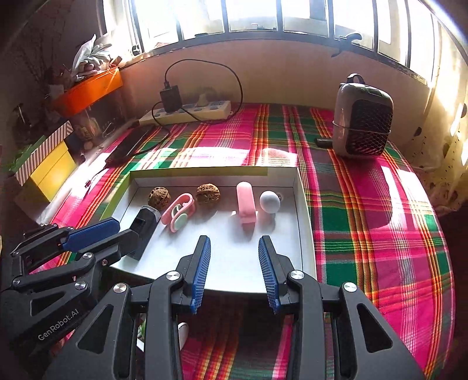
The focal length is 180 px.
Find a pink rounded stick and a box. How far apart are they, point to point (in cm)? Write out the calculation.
Pink rounded stick: at (247, 214), depth: about 19.0 cm
Box: at (234, 269), depth: about 16.9 cm
Offset in the image plane: about 5.6 cm
Depth offset = 19.0 - 16.9 = 2.1 cm
Distance = sqrt(offset in the image plane^2 + depth offset^2) = sqrt(5.6^2 + 2.1^2) = 6.0 cm
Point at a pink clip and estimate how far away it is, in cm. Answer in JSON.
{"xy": [181, 210], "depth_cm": 20.2}
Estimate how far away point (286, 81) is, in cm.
40.4
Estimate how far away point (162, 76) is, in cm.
44.0
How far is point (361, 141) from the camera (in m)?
0.229
